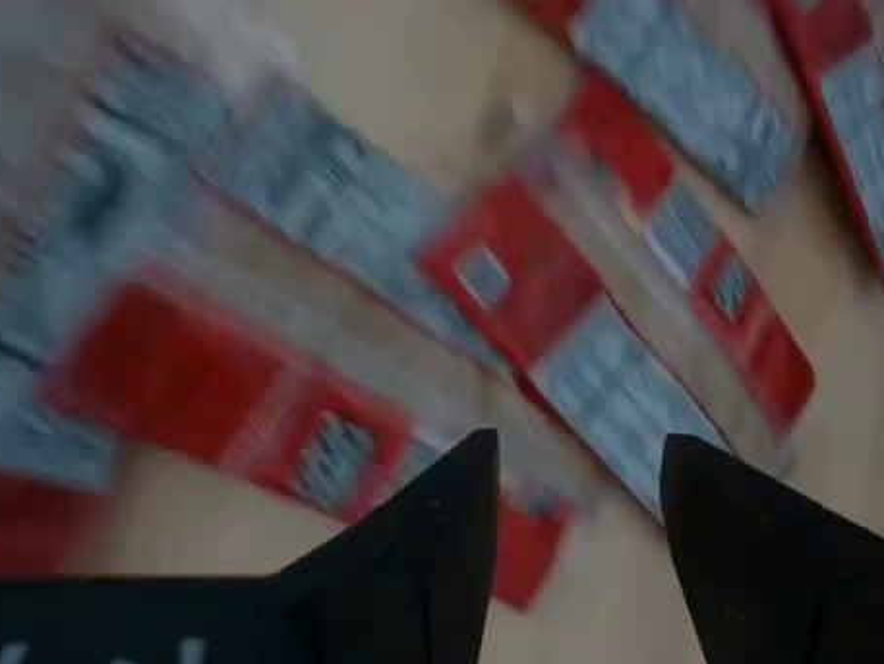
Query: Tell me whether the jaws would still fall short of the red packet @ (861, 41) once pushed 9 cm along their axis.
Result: yep
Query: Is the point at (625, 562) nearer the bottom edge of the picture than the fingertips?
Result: Yep.
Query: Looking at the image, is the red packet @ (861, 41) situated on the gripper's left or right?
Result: Should be right.
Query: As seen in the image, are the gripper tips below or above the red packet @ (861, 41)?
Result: The gripper tips appear below the red packet @ (861, 41) in the image.
